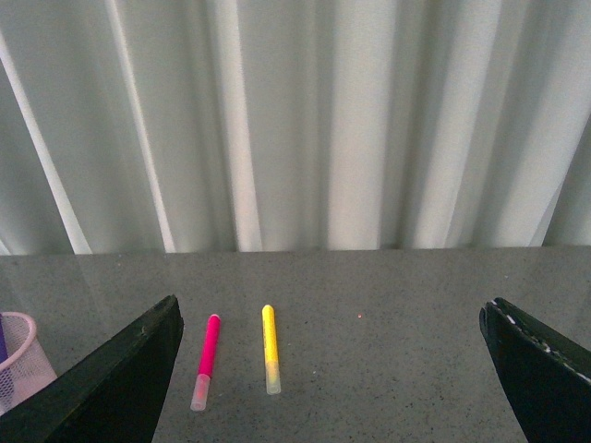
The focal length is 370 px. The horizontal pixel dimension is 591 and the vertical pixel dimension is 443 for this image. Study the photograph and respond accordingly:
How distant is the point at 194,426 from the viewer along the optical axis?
372mm

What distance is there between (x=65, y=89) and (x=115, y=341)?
0.57m

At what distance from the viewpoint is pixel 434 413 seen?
1.246 ft

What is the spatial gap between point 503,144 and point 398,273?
0.28 metres

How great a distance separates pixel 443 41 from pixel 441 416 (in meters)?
0.47

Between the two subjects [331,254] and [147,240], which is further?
[147,240]

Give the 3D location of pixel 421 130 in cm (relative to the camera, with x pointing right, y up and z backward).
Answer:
(20.1, 15.3, -58.8)

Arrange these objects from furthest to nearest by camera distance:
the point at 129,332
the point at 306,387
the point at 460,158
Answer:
the point at 460,158, the point at 306,387, the point at 129,332

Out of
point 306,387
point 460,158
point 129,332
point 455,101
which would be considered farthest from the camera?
point 460,158

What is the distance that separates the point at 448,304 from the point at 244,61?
43.9cm

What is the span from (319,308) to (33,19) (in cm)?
53.4

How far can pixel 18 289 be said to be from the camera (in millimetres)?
571

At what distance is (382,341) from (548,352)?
1.355 ft

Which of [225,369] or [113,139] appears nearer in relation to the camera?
[225,369]

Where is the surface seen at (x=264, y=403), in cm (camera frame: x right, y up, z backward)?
(-3.4, -19.1, -39.3)

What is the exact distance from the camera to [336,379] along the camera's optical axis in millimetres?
417

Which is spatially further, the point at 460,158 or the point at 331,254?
the point at 331,254

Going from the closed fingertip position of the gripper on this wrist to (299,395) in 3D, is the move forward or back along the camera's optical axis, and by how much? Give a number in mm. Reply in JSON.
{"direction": "forward", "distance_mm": 301}

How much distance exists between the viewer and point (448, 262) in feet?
2.02

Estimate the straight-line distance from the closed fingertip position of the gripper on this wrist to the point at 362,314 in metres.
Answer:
0.43

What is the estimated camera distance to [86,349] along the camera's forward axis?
46.6cm

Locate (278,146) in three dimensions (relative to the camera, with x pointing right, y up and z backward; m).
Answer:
(-0.027, 0.124, -0.570)

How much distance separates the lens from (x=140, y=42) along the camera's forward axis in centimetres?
48.0

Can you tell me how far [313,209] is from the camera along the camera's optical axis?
670 millimetres

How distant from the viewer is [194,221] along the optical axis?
0.64 m

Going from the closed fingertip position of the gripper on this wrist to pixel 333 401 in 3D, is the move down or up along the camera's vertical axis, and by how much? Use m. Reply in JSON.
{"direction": "down", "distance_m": 0.167}

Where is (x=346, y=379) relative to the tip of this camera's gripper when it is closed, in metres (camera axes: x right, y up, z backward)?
(0.050, -0.153, -0.316)
